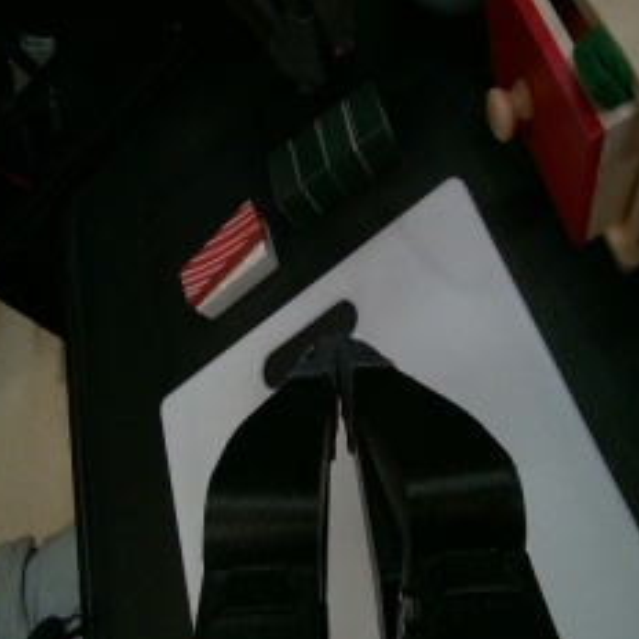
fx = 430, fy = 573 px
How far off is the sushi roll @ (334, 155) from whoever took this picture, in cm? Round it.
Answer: Its depth is about 31 cm.
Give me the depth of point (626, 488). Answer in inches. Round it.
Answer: Looks like 9 in.
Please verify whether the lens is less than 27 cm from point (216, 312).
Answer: Nope
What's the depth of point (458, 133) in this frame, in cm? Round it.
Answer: 31 cm or so.
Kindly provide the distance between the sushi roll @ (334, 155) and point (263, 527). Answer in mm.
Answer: Around 265 mm.
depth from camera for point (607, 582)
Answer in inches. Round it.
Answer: Close to 9 in.
